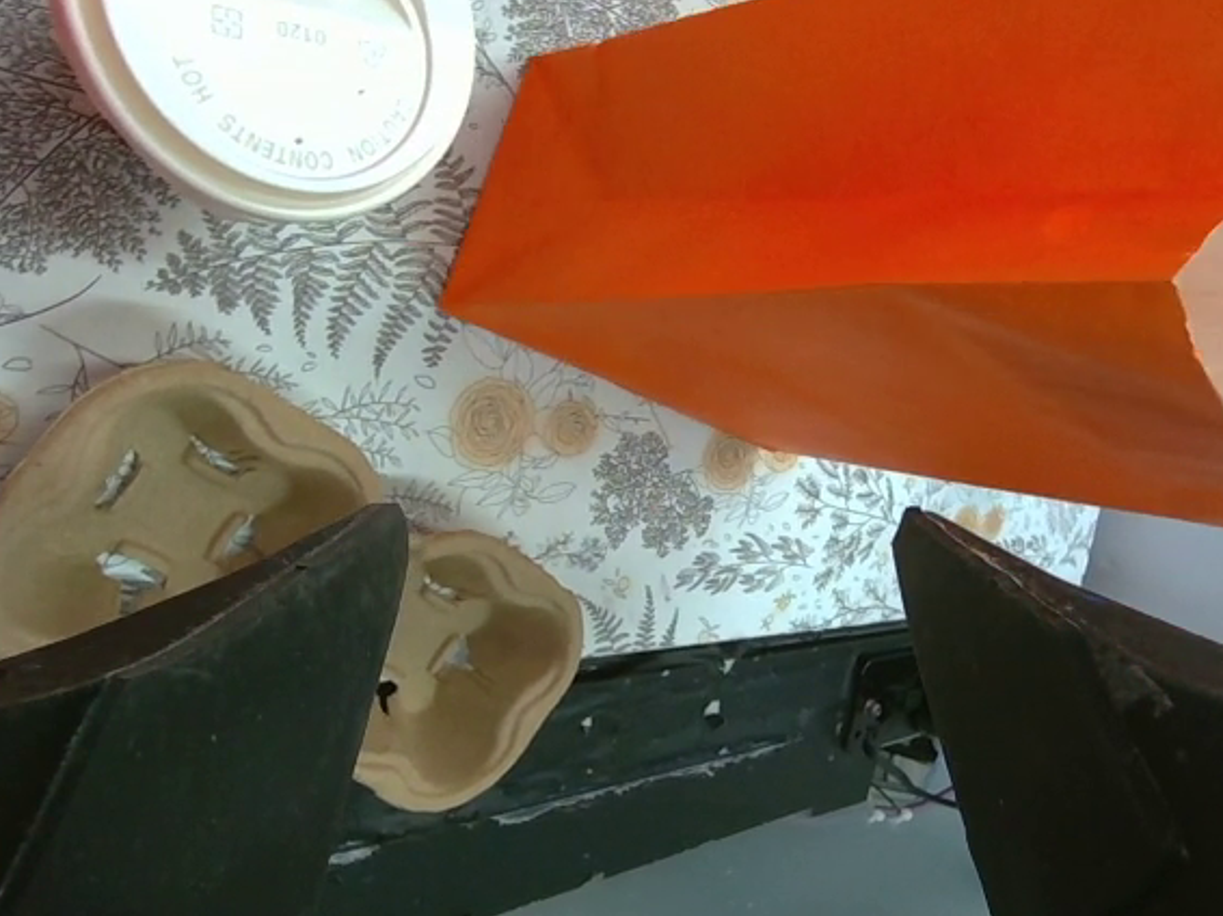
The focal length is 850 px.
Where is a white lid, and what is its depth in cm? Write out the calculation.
Location: (275, 50)
Edges: (72, 60), (472, 60)
Size in the image = 472 - 72 = 400 px
Actual size ≈ 8.3 cm
Depth = focal length · actual size / size in the image = 850 · 8.3 / 400 = 17.6 cm
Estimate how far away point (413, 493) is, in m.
0.347
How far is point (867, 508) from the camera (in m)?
0.546
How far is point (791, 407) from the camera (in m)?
0.338
